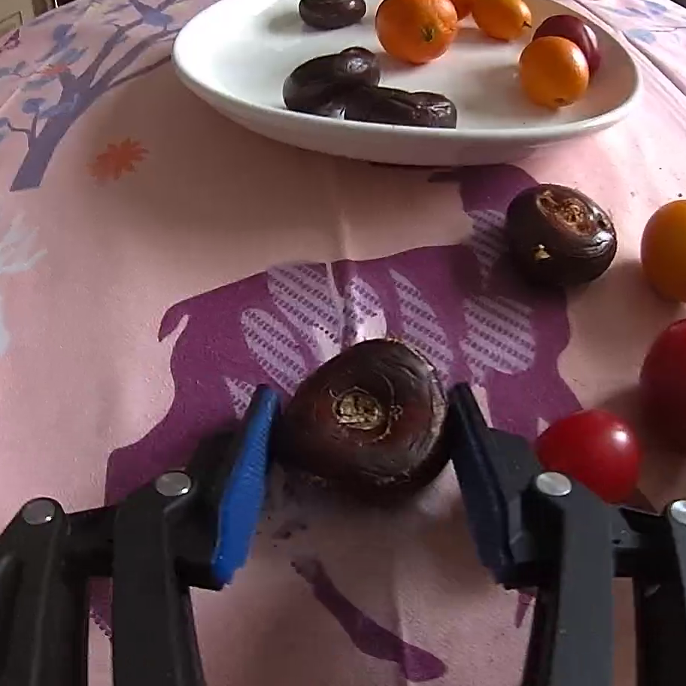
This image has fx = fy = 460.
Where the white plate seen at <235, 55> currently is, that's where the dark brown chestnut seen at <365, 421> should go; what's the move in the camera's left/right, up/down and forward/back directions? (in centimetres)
left 7.3 centimetres / up 16.4 centimetres / forward 13.3 centimetres
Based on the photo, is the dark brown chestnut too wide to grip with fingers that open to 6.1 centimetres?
no
